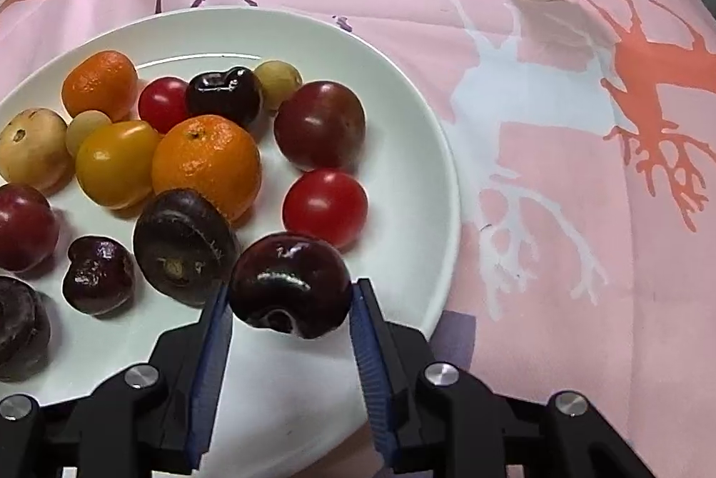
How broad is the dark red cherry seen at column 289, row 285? 32 mm
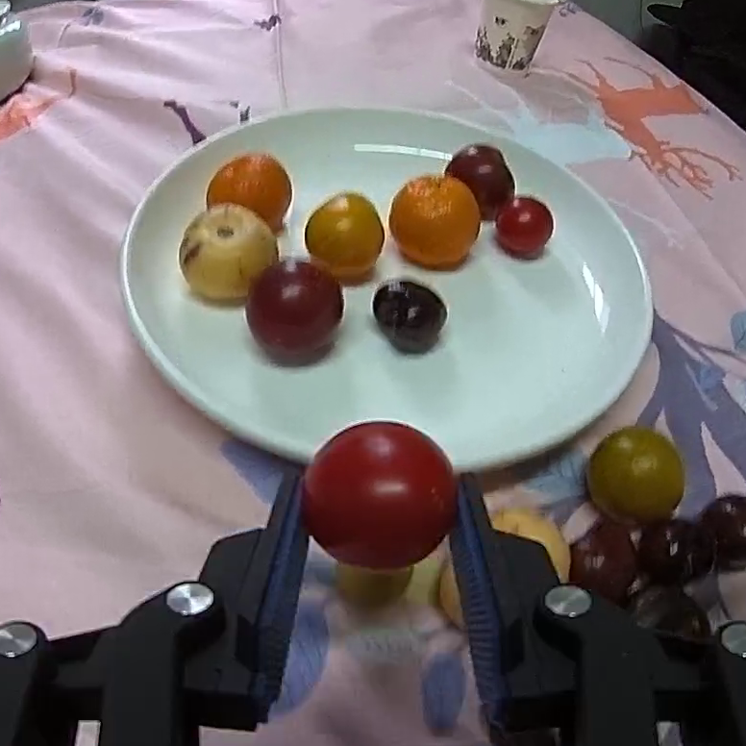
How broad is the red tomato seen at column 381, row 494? 30 mm
